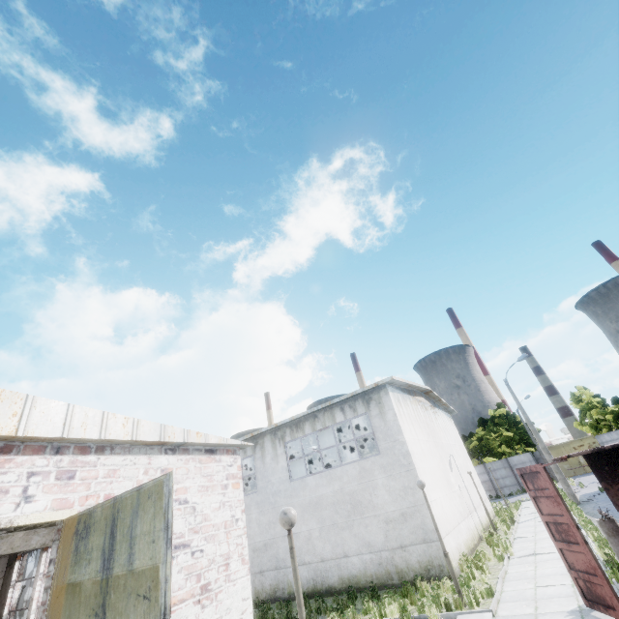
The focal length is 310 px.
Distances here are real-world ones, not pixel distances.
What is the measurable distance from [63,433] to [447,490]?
58.8 feet

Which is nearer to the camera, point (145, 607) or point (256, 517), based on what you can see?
point (145, 607)

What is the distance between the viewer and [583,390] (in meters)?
53.1

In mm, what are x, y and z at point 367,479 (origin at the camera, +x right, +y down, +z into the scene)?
(2782, 8205, 14961)

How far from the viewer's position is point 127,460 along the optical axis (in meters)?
5.42

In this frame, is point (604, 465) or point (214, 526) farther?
point (604, 465)

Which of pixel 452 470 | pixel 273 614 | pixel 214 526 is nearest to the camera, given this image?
pixel 214 526

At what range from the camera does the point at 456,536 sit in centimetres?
1435

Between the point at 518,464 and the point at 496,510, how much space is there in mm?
16840

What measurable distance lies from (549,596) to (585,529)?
7198 millimetres

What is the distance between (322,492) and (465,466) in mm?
13634

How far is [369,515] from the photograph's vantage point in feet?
47.0

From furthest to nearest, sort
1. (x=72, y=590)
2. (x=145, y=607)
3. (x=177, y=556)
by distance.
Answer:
1. (x=177, y=556)
2. (x=72, y=590)
3. (x=145, y=607)

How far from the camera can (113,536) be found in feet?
11.4

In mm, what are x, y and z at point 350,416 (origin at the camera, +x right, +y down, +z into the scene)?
(2198, 5714, 16547)

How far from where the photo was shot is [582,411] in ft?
170

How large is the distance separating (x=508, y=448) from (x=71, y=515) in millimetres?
48927

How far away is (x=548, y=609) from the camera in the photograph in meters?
7.95

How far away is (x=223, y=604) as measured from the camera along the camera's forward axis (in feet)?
18.5

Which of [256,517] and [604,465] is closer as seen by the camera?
[604,465]

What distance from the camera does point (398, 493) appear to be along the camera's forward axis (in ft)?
45.9

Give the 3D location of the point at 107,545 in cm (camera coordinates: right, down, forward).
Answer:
(-227, 266, 348)

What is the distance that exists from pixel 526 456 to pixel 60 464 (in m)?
46.8
